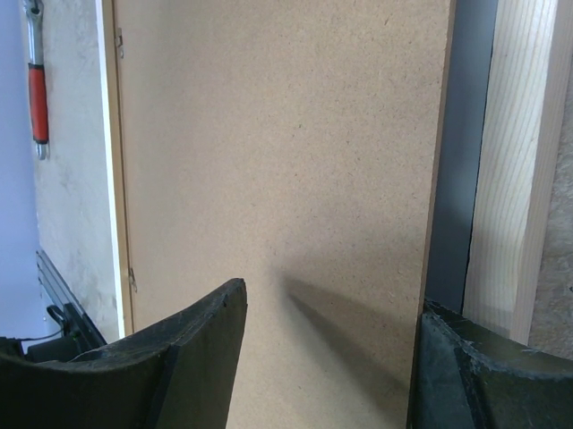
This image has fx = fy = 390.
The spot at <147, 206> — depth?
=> Somewhere near 30.2 centimeters.
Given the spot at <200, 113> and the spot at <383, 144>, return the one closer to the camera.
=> The spot at <383, 144>, it seems.
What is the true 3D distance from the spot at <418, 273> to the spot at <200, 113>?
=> Looks like 15.5 centimeters.
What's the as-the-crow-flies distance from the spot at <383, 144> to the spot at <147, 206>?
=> Approximately 22.7 centimeters.
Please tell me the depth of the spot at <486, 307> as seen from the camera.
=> It's about 12.7 centimeters away.
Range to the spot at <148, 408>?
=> It's roughly 6.5 centimeters from the lens.
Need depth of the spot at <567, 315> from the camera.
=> I'd say 10.8 centimeters.
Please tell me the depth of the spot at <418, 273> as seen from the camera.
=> It's about 11.0 centimeters away.
